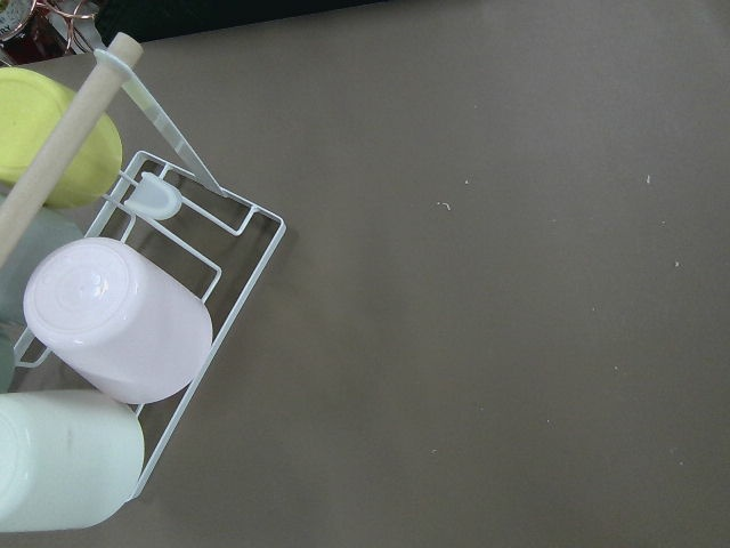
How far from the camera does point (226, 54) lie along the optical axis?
1.474 feet

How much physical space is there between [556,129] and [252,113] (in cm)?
25.0

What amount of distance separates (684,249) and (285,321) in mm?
316

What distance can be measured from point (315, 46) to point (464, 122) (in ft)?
0.469

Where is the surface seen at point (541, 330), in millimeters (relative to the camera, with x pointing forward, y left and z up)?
(401, -133, -40)

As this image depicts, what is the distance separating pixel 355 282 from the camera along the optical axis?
0.408 meters

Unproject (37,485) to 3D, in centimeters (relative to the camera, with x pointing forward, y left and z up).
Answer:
(23.1, 14.4, -9.1)

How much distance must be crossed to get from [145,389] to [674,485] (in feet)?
1.189

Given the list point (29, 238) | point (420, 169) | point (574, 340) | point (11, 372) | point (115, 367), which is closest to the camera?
point (115, 367)

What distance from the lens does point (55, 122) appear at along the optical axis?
0.866 ft

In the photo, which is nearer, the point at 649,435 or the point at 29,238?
the point at 29,238

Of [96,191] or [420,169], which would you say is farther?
[420,169]

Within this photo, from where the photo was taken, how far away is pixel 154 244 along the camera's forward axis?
16.18 inches

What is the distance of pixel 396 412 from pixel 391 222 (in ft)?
0.478

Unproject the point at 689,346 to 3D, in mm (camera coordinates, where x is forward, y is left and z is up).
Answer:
(399, -244, -52)

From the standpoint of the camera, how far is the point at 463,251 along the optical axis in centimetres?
41.3

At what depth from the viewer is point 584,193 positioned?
424mm

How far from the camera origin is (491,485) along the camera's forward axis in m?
0.377

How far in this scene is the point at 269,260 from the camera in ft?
1.349

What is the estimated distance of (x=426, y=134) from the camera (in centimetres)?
43.4

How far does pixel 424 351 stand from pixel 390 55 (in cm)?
25.0

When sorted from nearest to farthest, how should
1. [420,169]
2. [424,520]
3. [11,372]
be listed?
[11,372] < [424,520] < [420,169]

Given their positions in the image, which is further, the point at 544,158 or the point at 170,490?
the point at 544,158
